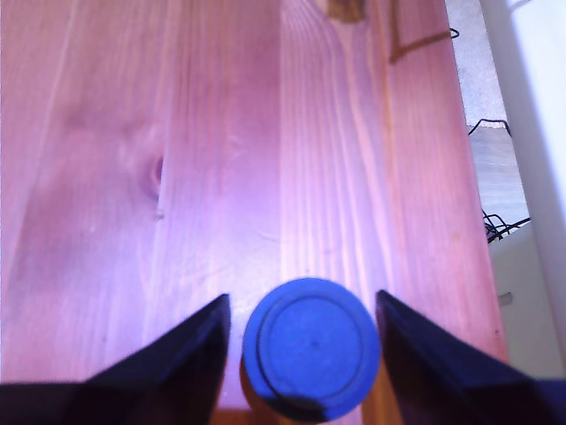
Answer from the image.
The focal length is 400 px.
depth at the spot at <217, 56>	18 cm
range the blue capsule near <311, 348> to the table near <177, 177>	9 cm
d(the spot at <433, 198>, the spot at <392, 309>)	7 cm
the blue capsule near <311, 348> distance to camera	10 cm
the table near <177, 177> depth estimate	16 cm
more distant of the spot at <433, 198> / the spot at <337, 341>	the spot at <433, 198>
